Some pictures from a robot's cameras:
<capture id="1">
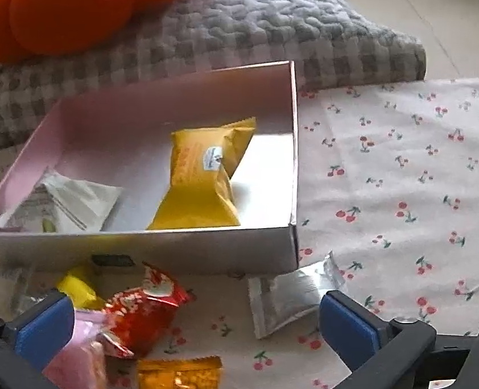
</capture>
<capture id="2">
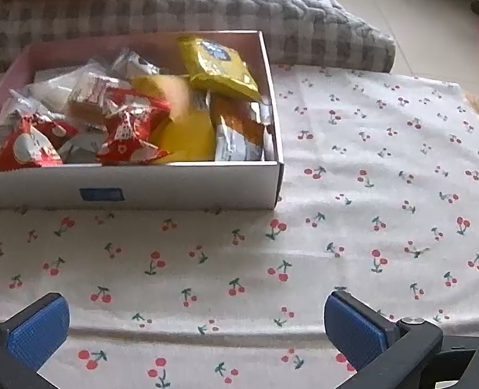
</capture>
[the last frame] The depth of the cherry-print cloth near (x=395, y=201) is 321 mm.
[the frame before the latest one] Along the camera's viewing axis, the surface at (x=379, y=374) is 71 mm out.
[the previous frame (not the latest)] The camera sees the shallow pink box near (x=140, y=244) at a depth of 264 mm.
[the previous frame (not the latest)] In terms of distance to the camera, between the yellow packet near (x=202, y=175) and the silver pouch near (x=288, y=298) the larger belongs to the yellow packet.
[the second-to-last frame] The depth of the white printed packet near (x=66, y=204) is 310 mm.
